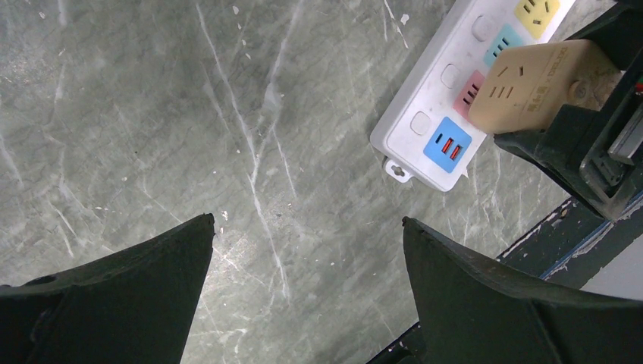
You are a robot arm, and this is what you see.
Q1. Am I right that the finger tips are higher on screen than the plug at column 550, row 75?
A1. no

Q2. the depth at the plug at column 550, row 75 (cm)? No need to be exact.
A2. 18 cm

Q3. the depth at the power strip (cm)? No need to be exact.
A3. 25 cm

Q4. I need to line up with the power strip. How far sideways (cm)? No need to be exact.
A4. right: 8 cm

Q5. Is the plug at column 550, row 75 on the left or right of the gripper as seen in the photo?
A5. right

